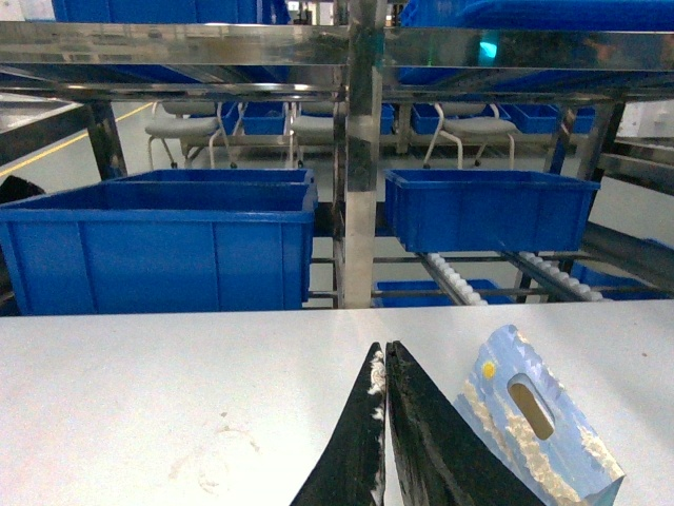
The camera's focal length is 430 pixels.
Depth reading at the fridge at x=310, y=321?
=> not visible
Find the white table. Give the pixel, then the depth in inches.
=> x=157, y=401, 17.6 inches
